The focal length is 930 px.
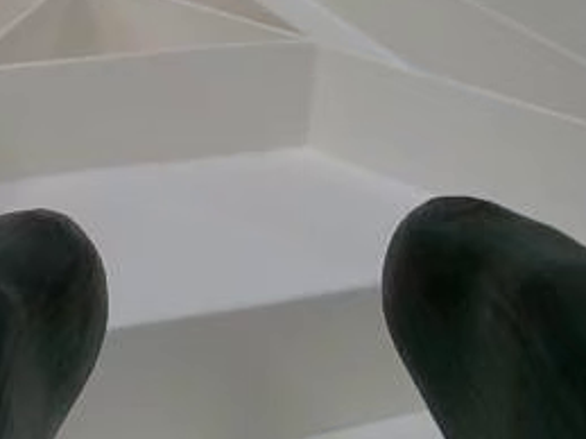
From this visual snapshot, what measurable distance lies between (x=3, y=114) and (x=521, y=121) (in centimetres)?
12.7

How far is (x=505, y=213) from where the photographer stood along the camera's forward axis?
0.096 meters

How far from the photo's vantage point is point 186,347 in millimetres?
143

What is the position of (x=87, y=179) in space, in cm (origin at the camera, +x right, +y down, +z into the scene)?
(-5.2, -1.0, 23.3)

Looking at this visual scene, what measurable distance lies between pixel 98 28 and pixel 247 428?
17.1 centimetres

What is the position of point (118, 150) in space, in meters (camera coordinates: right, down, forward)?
(-0.045, -0.018, 0.239)

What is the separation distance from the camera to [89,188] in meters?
0.228

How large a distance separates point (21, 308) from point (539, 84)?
0.225m

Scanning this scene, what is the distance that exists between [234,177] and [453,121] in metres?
0.058

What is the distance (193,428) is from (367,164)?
0.120 meters

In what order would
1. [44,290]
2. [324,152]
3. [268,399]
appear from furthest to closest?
1. [324,152]
2. [268,399]
3. [44,290]

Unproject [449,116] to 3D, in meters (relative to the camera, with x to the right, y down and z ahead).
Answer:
(0.040, -0.027, 0.246)

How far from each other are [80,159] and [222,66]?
0.046 metres

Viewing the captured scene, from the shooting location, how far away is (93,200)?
0.223 m

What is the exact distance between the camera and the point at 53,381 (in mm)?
85

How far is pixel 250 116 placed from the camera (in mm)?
254

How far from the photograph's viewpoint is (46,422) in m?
0.084

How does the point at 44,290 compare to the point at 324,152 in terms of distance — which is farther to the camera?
the point at 324,152

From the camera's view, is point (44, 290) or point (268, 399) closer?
point (44, 290)

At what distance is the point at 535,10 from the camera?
316 millimetres

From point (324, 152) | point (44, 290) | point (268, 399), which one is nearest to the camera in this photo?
point (44, 290)

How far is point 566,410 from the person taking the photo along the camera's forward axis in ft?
0.228
